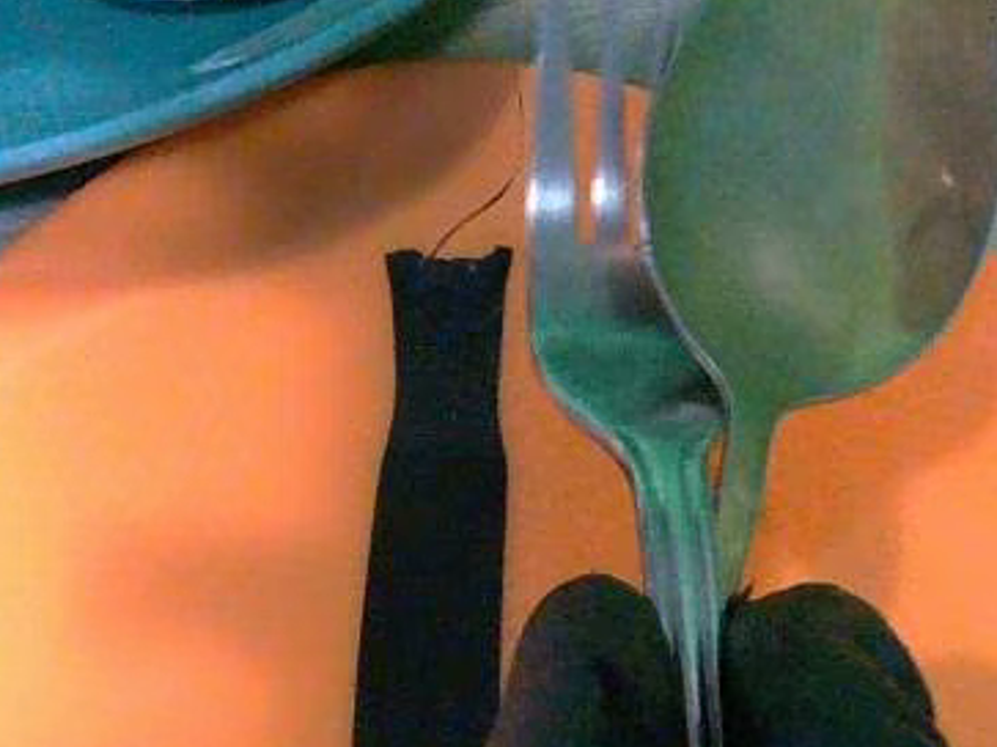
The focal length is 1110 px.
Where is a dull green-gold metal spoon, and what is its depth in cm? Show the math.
Position in the image: (828, 119)
Edge pixels: (652, 241), (984, 241)
Size in the image = 984 - 652 = 332 px
Physical size ~ 3.6 cm
Depth = focal length * physical size / size in the image = 1110 * 3.6 / 332 = 12.0 cm
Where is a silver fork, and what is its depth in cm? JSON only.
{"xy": [608, 347], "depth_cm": 11.5}
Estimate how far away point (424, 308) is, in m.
0.140
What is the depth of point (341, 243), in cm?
14.2
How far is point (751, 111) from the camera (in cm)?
11.1
